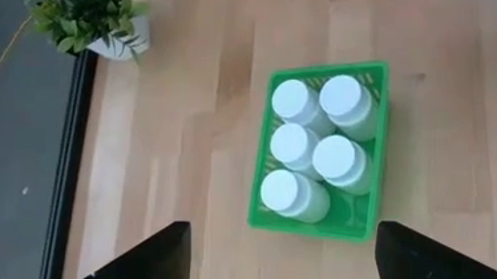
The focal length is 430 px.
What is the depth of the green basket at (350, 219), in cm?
38.7
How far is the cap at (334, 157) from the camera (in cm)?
34.2
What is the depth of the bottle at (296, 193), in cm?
36.5
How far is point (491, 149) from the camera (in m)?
0.350
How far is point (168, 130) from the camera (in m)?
0.563
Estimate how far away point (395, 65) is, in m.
0.413
